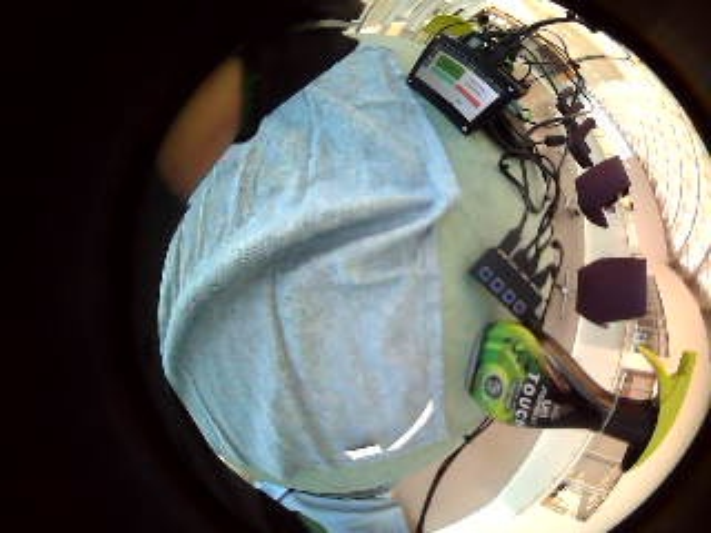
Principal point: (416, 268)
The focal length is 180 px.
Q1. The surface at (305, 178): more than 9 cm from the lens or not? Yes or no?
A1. yes

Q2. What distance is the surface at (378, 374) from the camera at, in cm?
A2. 14.3 cm

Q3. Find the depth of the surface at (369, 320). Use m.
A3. 0.143 m

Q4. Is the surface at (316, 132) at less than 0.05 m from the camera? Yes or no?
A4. no

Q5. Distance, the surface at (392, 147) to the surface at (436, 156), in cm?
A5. 4.7 cm

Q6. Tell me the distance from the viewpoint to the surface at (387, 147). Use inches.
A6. 6.0 in

